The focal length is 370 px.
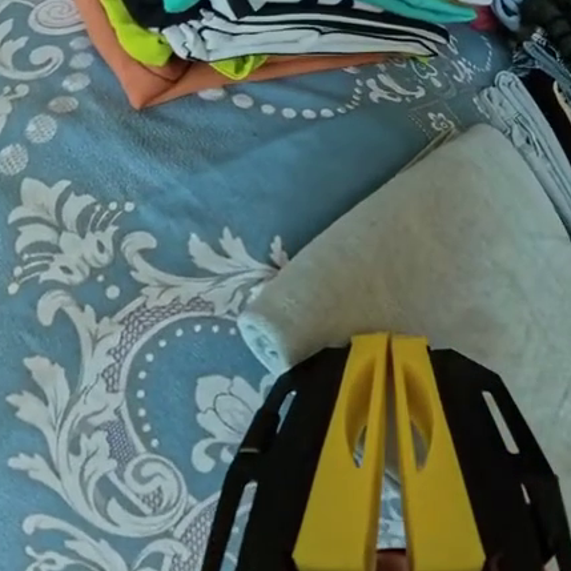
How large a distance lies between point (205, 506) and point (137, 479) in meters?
0.040

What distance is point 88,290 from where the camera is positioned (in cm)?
20.5

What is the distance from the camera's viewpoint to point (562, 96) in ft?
1.269

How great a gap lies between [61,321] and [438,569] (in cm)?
21.2

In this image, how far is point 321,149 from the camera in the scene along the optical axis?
30.1 cm

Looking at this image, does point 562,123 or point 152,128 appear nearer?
point 152,128

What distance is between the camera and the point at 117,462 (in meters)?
0.180

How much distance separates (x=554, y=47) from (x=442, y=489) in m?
0.577

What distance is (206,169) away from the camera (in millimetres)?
257

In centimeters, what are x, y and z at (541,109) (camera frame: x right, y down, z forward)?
(33.7, -26.9, 42.3)

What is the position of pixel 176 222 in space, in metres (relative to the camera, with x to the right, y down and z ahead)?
(-0.069, -0.040, 0.237)

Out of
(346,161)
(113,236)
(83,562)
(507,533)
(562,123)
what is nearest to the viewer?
(507,533)

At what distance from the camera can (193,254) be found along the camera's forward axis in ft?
0.770

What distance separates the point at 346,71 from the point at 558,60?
1.020 ft

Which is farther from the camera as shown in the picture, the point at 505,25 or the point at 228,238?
the point at 505,25

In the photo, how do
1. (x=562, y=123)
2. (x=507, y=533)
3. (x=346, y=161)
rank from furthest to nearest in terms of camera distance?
(x=562, y=123), (x=346, y=161), (x=507, y=533)

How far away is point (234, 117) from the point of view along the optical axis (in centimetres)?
28.0

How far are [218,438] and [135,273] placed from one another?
0.106m

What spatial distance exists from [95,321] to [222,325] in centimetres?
7.4

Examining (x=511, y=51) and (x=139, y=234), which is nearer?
(x=139, y=234)

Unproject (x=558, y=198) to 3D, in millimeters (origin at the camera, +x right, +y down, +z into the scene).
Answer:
(341, -129, 397)

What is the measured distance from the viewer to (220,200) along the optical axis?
9.95 inches

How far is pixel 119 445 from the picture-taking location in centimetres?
18.4
